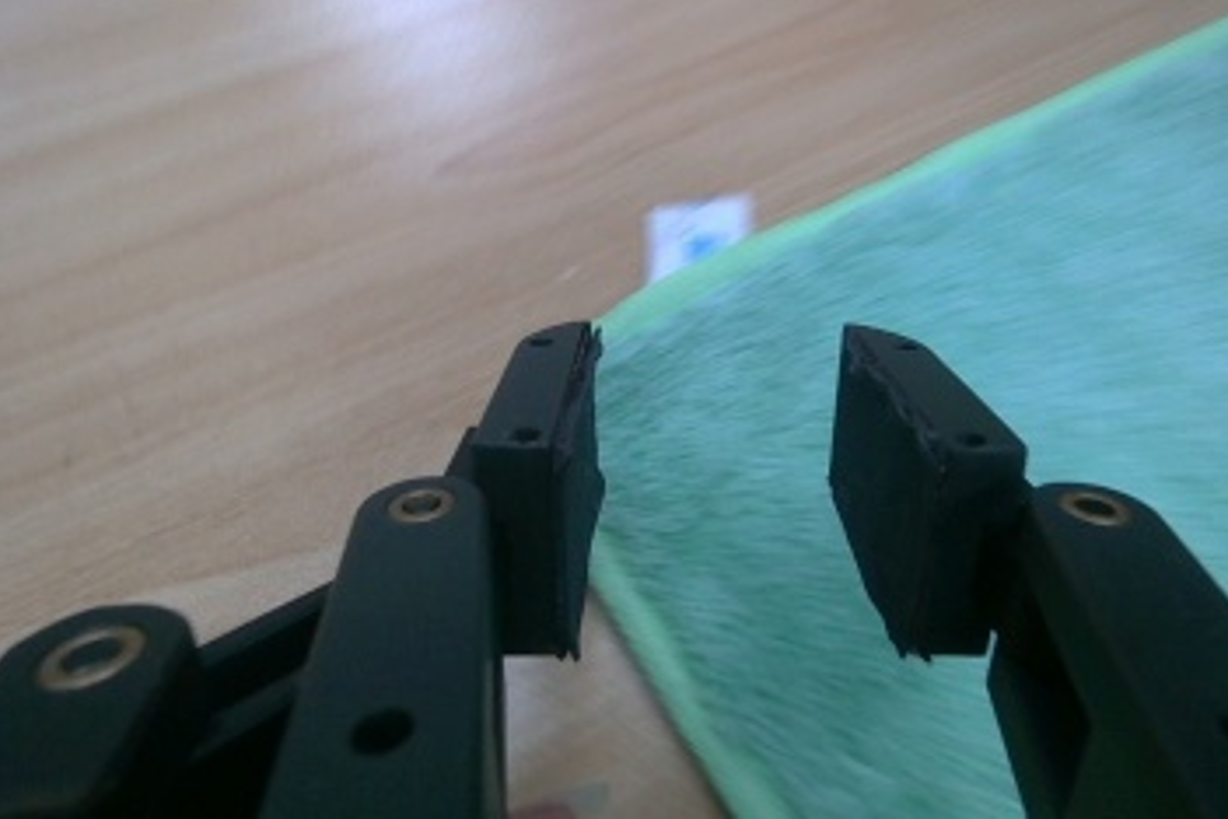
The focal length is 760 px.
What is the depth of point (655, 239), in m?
0.156
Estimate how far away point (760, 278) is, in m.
0.153
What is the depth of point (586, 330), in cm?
10.3
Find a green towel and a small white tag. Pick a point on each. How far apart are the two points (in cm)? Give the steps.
Green towel: pixel (1138, 253), depth ~ 16.3 cm
Small white tag: pixel (697, 229), depth ~ 15.8 cm
Offset in the image plane ~ 9.5 cm
Depth offset = 16.3 - 15.8 = 0.5 cm
Distance = sqrt(offset in the image plane**2 + depth offset**2) = sqrt(9.5**2 + 0.5**2) = 9.5 cm
